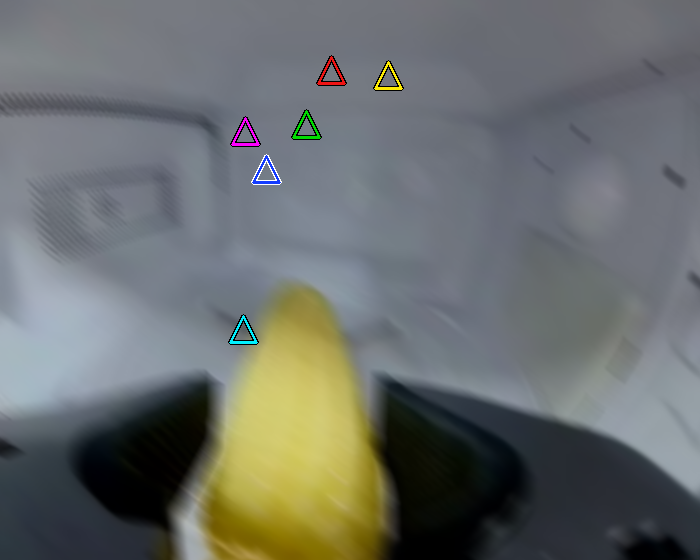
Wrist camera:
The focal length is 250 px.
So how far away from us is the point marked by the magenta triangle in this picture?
0.217 m.
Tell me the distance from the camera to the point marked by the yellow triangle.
0.152 m.
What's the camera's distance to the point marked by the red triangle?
0.148 m.
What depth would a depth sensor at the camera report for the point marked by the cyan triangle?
0.175 m.
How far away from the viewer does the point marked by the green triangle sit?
0.210 m.
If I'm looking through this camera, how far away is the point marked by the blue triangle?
0.237 m.
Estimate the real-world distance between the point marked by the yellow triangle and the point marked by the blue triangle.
0.151 m.
